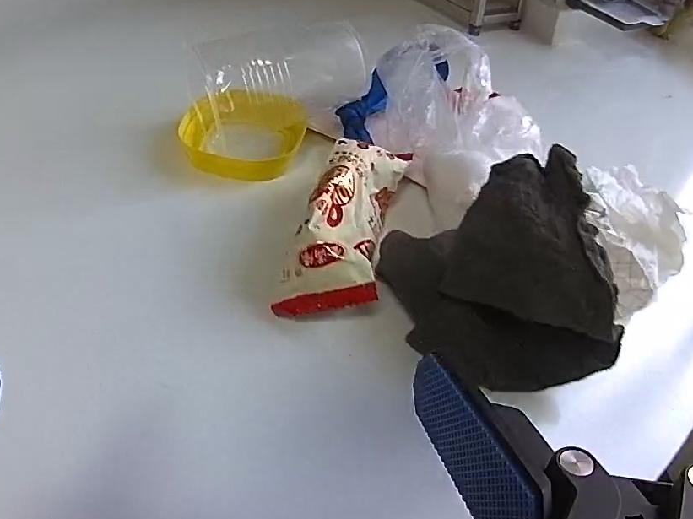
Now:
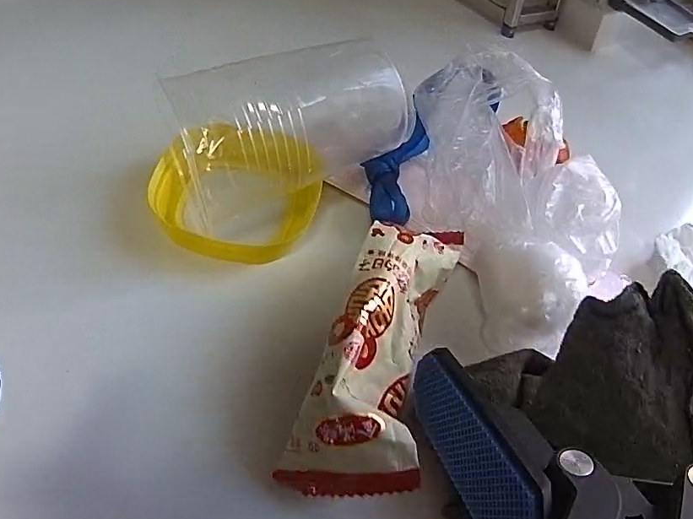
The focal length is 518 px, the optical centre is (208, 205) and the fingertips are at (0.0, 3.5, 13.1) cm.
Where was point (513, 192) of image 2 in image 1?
[448, 121]
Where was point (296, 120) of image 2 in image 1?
[284, 70]
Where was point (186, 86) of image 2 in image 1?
[209, 49]
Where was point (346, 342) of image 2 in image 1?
[318, 200]
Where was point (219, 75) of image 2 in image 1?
[231, 42]
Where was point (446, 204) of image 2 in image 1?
[400, 138]
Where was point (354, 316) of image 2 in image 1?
[323, 187]
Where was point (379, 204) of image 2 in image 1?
[349, 136]
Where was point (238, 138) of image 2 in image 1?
[244, 84]
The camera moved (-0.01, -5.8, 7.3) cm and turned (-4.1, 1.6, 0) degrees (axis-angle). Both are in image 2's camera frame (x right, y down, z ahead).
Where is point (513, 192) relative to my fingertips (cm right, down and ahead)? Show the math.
Match in image 1: (448, 121)
Lens distortion: too large to triangulate
Depth by eye ~ 18.1 cm
Right of the camera ~ 12.2 cm
Down from the camera ~ -0.5 cm
Offset = (right, down, depth) - fingertips = (12.2, -0.5, 18.1) - (0.0, 3.5, 13.1) = (12.2, -4.0, 5.0) cm
Would the fingertips close on that exact spot? no
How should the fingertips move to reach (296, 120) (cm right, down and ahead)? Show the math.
Match in image 1: (284, 70)
Lens distortion: small
Without the rotation = (284, 70) rotated by (4.1, -1.6, 0) degrees = (271, 30)
Disparity in y = 30 - 120 = -90 px
Pixels from centre = 30 - 205 = -175 px
Depth = (focal length * move down - pixels from centre * move ahead) / disparity = (518 * (-5.8) - (-175) * 7.3) / (-90) = (-3004.4 - (-1277.5)) / (-90) = -1726.9 / (-90) = 19.2 cm
Right of the camera = (x - centre x) * depth / focal length = (296 - 208) * 19.2 / 518 = 3.3 cm
Down from the camera = (y - centre y) * depth / focal length = (120 - 205) * 19.2 / 518 = -3.2 cm
Offset = (right, down, depth) - fingertips = (3.3, -3.2, 19.2) - (0.0, 3.5, 13.1) = (3.3, -6.7, 6.1) cm
Would the fingertips close on that exact spot? no
